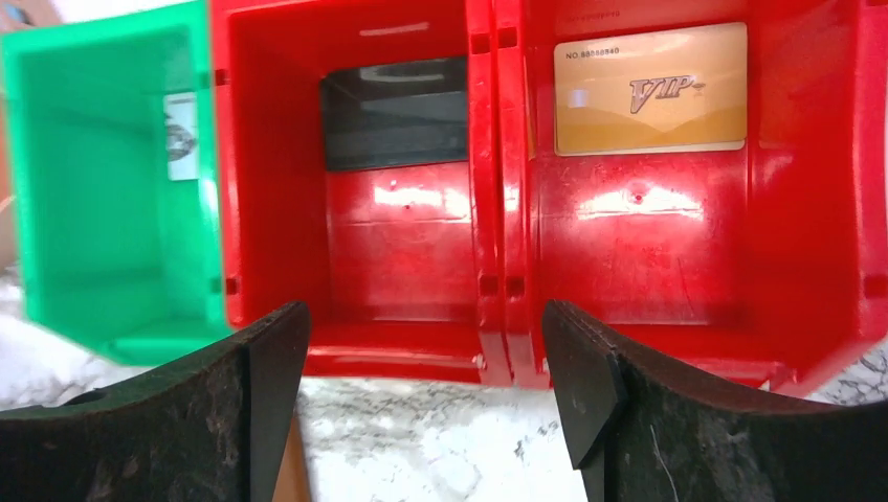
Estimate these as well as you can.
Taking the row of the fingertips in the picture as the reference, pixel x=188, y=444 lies below it.
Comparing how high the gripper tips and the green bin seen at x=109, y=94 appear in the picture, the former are lower.
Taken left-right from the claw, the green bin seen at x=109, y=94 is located 183mm left.
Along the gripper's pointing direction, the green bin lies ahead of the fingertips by 154mm.
